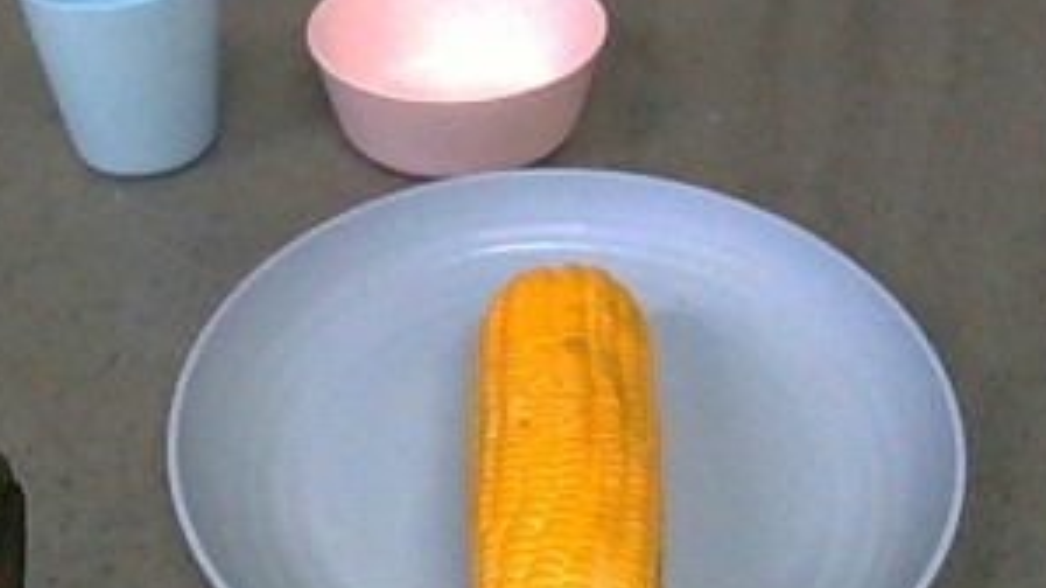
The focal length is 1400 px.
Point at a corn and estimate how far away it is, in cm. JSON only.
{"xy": [568, 446], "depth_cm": 34.4}
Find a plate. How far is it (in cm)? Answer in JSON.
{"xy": [816, 463], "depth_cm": 40.8}
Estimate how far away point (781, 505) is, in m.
0.397
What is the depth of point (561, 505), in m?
0.325
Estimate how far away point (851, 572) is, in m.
0.371
